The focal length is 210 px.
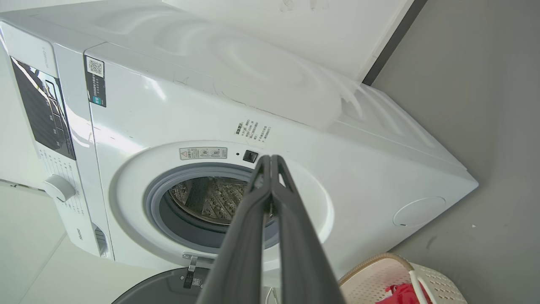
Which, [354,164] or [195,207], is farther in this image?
[195,207]

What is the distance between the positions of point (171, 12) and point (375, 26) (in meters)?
0.690

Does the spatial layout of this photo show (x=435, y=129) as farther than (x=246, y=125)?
Yes

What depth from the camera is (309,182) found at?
409 mm

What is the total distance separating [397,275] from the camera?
483mm

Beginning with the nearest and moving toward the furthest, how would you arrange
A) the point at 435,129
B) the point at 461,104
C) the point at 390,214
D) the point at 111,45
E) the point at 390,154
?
the point at 111,45 → the point at 390,154 → the point at 390,214 → the point at 461,104 → the point at 435,129

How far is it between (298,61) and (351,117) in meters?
0.327

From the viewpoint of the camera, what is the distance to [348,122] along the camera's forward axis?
1.274 feet

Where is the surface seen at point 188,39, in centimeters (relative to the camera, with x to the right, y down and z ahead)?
(-16.0, -22.0, 41.2)

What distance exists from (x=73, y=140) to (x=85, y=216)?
0.760 feet

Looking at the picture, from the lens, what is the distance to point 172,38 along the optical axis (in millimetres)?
380

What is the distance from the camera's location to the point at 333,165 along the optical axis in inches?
13.98

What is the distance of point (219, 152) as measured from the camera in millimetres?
361

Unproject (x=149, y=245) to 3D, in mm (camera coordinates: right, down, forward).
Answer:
(-315, 252, 543)

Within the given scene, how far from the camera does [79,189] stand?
0.399 meters

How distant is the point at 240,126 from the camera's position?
305 mm

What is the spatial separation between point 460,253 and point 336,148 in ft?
1.271

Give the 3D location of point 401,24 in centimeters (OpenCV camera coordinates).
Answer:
(48.8, -45.9, 74.6)

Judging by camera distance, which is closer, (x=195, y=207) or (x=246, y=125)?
(x=246, y=125)

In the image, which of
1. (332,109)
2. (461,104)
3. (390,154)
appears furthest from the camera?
(461,104)

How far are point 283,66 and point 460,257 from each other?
0.587m

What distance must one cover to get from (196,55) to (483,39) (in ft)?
2.244

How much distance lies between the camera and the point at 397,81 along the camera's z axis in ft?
2.472
